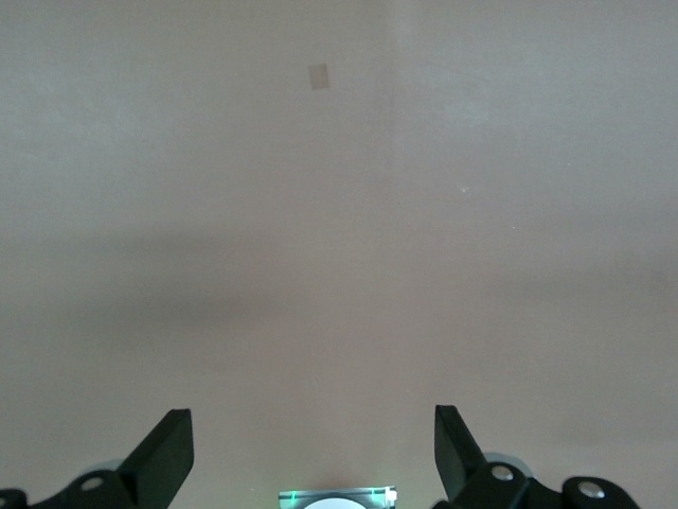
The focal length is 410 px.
Can you tell how far the spot at pixel (55,432) is from the camera? Depth: 635mm.
Give the depth of the spot at pixel (623,368) relative to the camera. It's 650mm away.
the depth at the spot at pixel (148,180)? That's 549mm.
How far is the spot at pixel (537,176) from me, looking through this camera? The camera is 569mm from the spot at pixel (537,176).
Distance of the spot at pixel (215,57) from the lens? 515mm or so.
From the camera, how far is the spot at pixel (37,275)? I'd say 573mm.
Give me the depth of the spot at pixel (529,453). Looks like 683mm.
What distance is there between the spot at pixel (37,275) and the spot at pixel (529,453)? Roughly 810mm.
